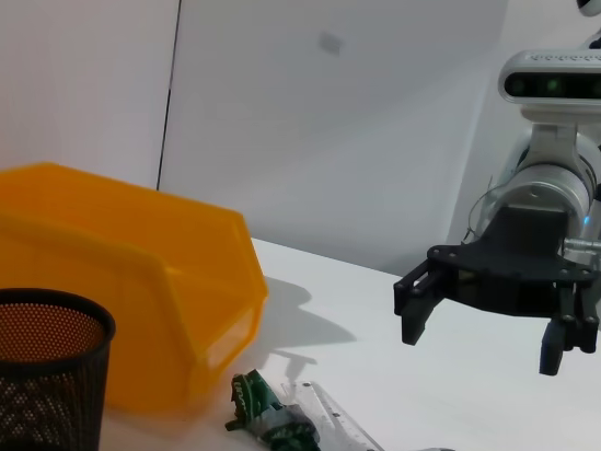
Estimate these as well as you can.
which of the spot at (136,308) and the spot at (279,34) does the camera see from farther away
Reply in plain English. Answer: The spot at (279,34) is further away.
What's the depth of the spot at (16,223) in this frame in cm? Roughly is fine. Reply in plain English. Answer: Roughly 42cm.
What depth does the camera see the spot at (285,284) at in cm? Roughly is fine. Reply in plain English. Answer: The spot at (285,284) sits about 73cm away.
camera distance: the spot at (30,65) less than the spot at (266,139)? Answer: Yes.
